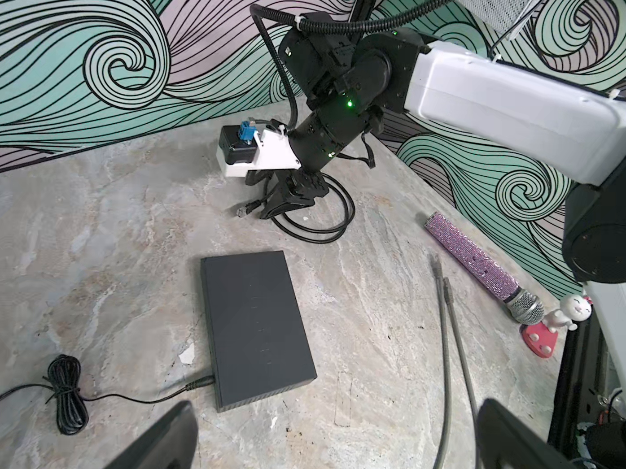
the camera and point <67, 155> more than 0.22 m apart?
(A) No
(B) Yes
B
the camera and point <133, 19> more than 0.2 m apart?
(A) Yes
(B) No
A
the camera and point <173, 46> more than 0.7 m apart?
(A) Yes
(B) No
B
the camera and point <38, 190> more than 0.2 m apart?
(A) Yes
(B) No
A
the camera and point <326, 304> more than 0.2 m apart?
(A) No
(B) Yes
B
the camera and point <520, 453> more than 0.05 m apart?
(A) Yes
(B) No
A
Please report the distance between the lens and point <229, 399>.
(A) 0.165 m
(B) 0.299 m
(C) 0.544 m
(D) 0.090 m
B
How far is it from point <67, 155> over to point <38, 190>?
(A) 0.085 m
(B) 0.031 m
(C) 0.051 m
A
